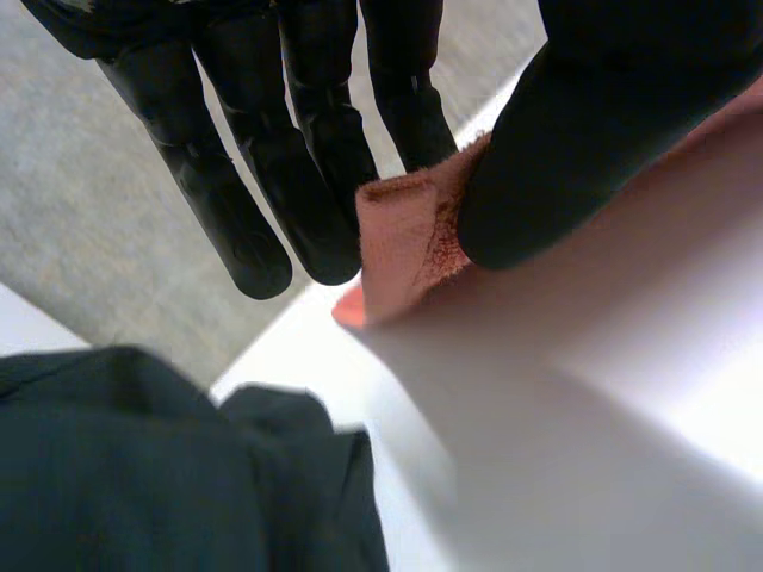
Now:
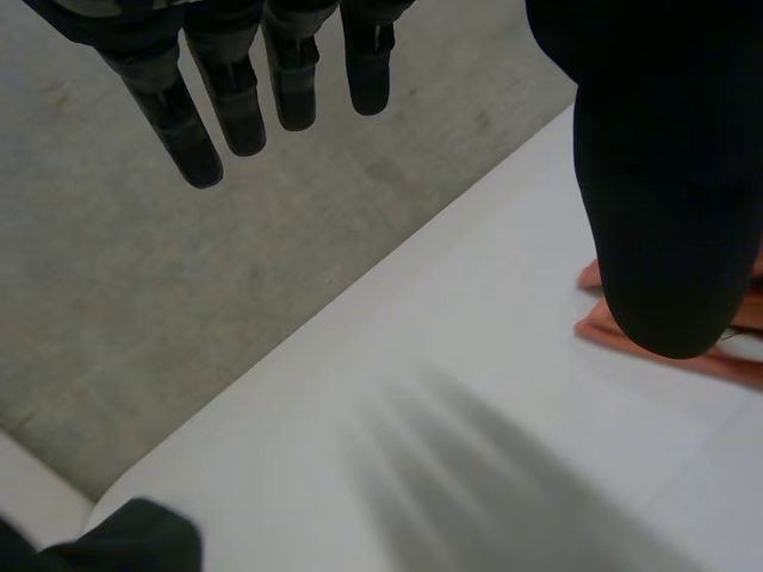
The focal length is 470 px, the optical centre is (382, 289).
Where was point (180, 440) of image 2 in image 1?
[264, 345]
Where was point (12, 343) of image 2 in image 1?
[90, 263]
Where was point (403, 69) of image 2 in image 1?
out of view
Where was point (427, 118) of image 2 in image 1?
out of view
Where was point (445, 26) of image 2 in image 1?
out of view
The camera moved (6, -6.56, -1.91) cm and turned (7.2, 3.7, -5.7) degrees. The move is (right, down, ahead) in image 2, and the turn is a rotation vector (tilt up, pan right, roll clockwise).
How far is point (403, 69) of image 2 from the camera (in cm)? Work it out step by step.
In image 1: out of view, so can't triangulate
Depth ≈ 68.0 cm
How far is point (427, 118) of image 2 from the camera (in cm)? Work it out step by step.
In image 1: out of view, so can't triangulate
Depth ≈ 70.2 cm
